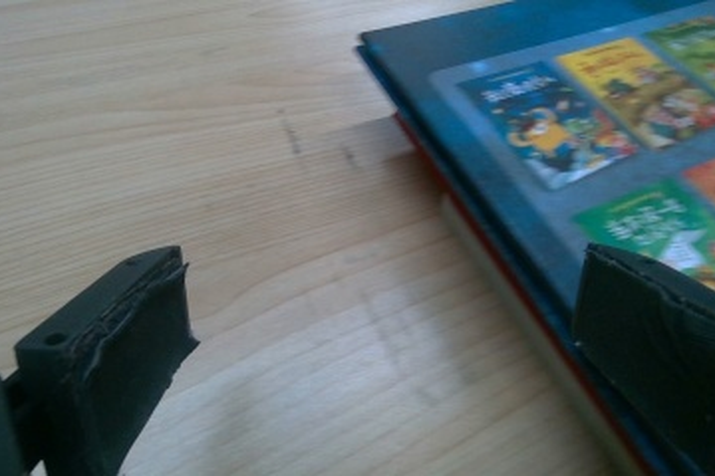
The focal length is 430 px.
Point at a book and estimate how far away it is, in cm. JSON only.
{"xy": [662, 106], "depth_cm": 16.0}
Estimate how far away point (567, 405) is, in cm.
13.8
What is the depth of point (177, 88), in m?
0.20
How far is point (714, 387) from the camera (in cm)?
6.2
